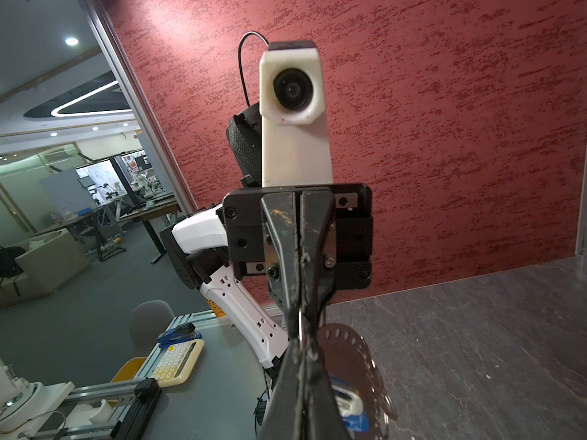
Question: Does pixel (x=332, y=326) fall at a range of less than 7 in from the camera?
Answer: yep

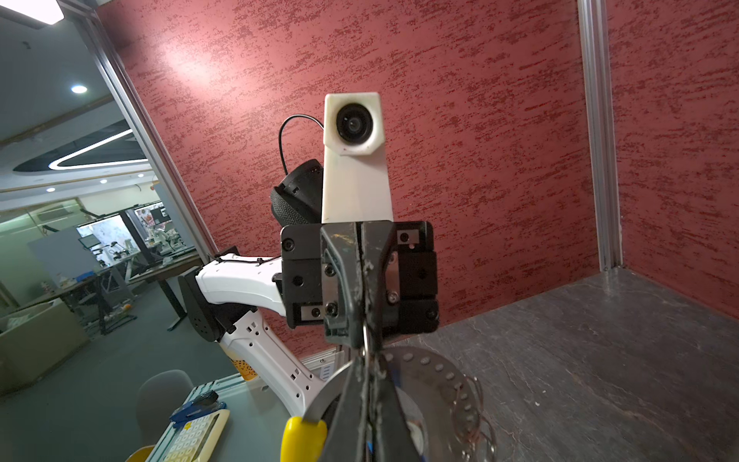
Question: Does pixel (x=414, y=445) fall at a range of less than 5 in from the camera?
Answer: yep

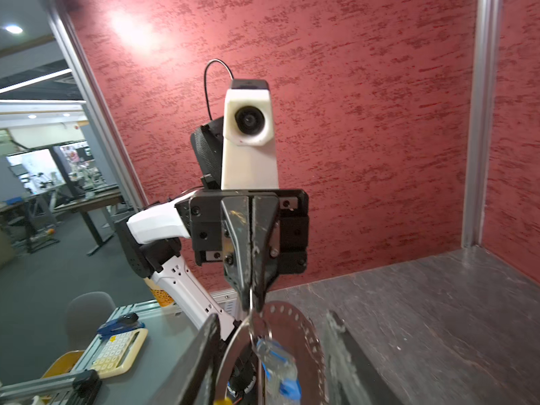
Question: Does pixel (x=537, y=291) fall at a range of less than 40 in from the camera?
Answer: yep

